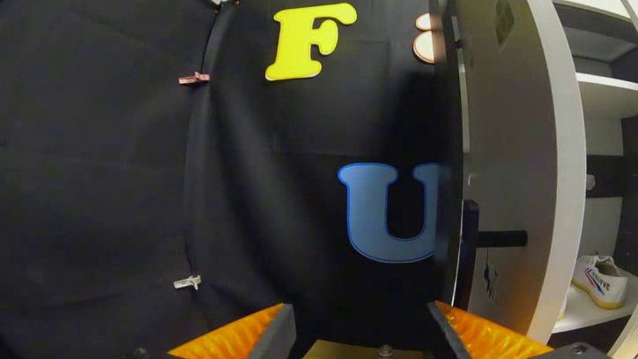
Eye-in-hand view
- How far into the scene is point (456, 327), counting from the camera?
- 10.0 centimeters
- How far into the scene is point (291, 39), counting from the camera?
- 84.6 centimeters
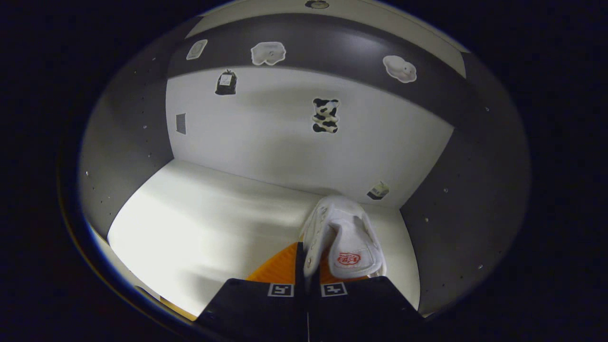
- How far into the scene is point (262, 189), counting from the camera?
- 24.4 centimeters
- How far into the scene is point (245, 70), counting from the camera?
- 14.2 centimeters
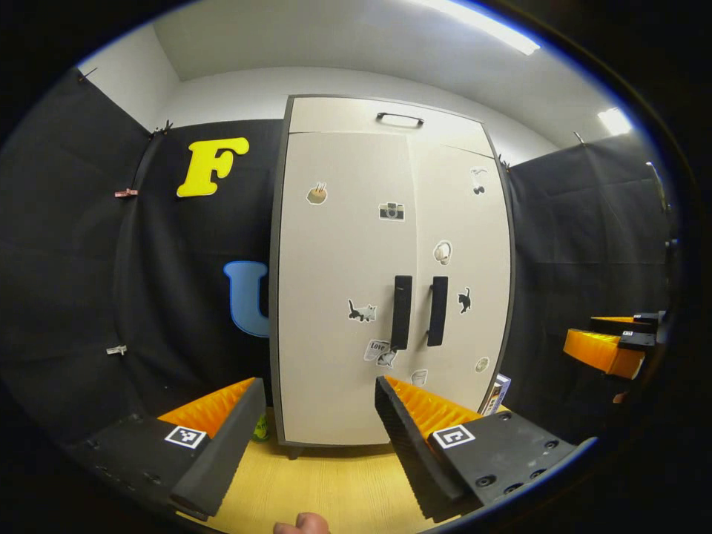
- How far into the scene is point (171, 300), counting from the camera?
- 68.1 centimeters
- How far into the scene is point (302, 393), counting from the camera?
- 40.5 centimeters
